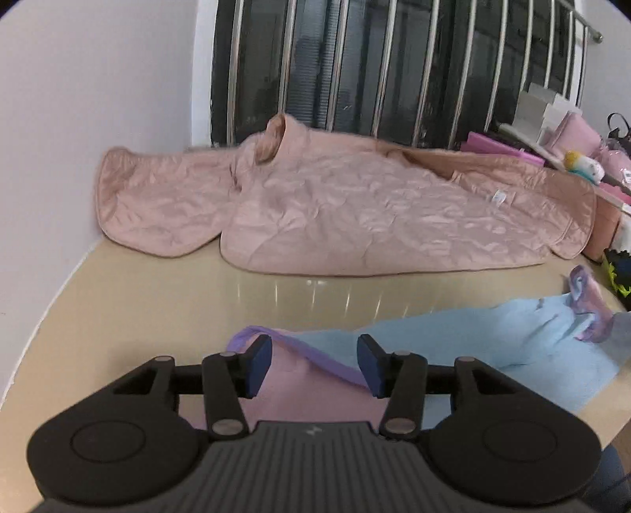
Compute the depth of the light blue garment near (493, 339) in camera coordinates.
Options: 124 millimeters | 227 millimeters
227 millimeters

how far the light blue garment near (493, 339) from the pink quilted jacket near (346, 214)
Options: 1223 millimeters | 429 millimeters | 254 millimeters | 724 millimeters
254 millimeters

how far away is the white wall near (98, 99) from the spot at pixel (497, 362)
Options: 148 millimeters | 78 millimeters | 533 millimeters | 281 millimeters
533 millimeters

Please tell me the depth of the white wall near (98, 99) as seen from the camera.
Options: 771 millimeters | 1332 millimeters | 258 millimeters | 446 millimeters
258 millimeters

Camera-to-beige table near (138, 307) range?
Options: 232 millimeters | 342 millimeters | 504 millimeters | 743 millimeters
232 millimeters

